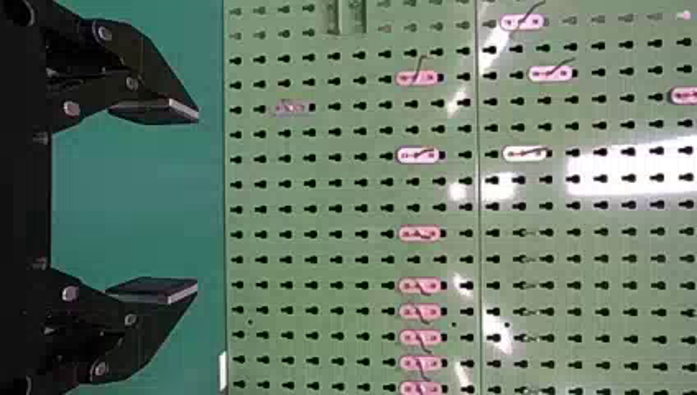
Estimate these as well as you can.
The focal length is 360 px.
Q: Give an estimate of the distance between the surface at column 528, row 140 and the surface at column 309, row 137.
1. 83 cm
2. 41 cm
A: 2
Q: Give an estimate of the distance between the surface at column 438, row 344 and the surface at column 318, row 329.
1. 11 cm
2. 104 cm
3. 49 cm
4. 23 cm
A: 4
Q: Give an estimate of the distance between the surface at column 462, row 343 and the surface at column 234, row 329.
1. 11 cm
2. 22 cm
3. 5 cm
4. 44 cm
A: 4
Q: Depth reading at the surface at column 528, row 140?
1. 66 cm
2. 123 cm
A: 1
